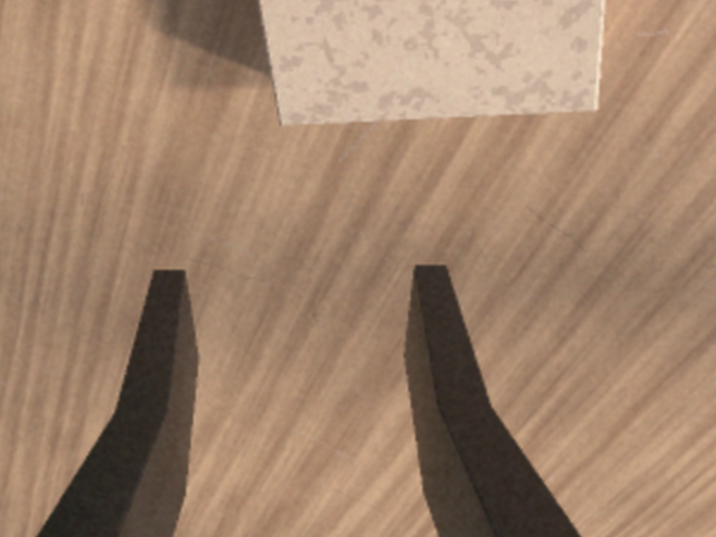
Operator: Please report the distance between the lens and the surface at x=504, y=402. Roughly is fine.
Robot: Approx. 27cm.
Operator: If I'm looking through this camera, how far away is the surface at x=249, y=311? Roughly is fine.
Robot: Approx. 25cm.
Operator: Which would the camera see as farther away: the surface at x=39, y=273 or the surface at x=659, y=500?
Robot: The surface at x=659, y=500.
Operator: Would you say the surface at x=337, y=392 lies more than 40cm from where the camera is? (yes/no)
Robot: No.
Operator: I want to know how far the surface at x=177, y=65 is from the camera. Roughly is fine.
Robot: Approx. 20cm.
